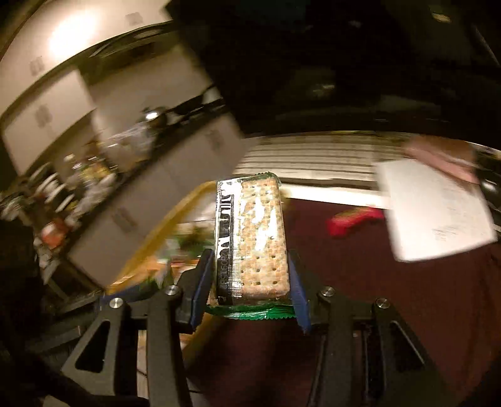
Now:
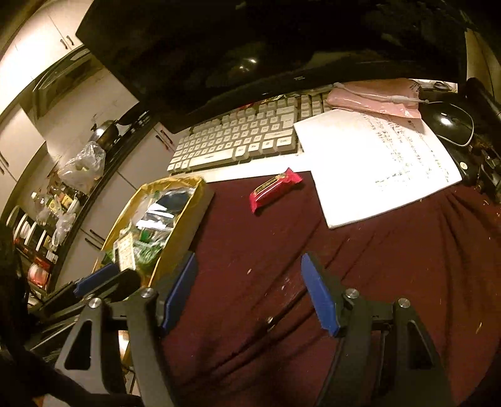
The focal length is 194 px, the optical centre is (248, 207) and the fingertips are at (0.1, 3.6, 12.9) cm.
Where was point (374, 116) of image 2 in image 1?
[438, 173]
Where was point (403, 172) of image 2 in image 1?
[455, 226]
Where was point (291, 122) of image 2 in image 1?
[368, 160]
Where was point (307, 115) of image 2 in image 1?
[383, 157]
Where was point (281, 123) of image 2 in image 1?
[358, 158]
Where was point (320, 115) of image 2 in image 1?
[398, 162]
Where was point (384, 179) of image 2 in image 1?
[442, 229]
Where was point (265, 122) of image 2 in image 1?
[344, 154]
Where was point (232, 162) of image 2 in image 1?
[311, 183]
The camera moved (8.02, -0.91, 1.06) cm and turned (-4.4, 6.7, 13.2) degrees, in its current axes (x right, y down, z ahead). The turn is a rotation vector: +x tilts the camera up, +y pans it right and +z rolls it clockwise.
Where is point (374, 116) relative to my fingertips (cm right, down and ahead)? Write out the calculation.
Match in image 1: (438, 173)
Lens distortion: too large to triangulate
Depth ≈ 19.5 cm
Right of the camera ≈ 16.6 cm
Down from the camera ≈ -11.9 cm
From the fingertips = (right, down, depth) - fingertips = (16.6, -11.9, 19.5) - (0.1, 3.6, 12.9) = (16.5, -15.5, 6.6) cm
Would closing now pinch that exact spot? no
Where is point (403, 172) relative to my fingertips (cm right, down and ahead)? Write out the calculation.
Match in image 1: (455, 226)
Lens distortion: too large to triangulate
Depth ≈ 15.8 cm
Right of the camera ≈ 16.9 cm
Down from the camera ≈ -3.8 cm
From the fingertips = (right, down, depth) - fingertips = (16.9, -3.8, 15.8) - (0.1, 3.6, 12.9) = (16.8, -7.4, 2.9) cm
Would closing now pinch that exact spot? no
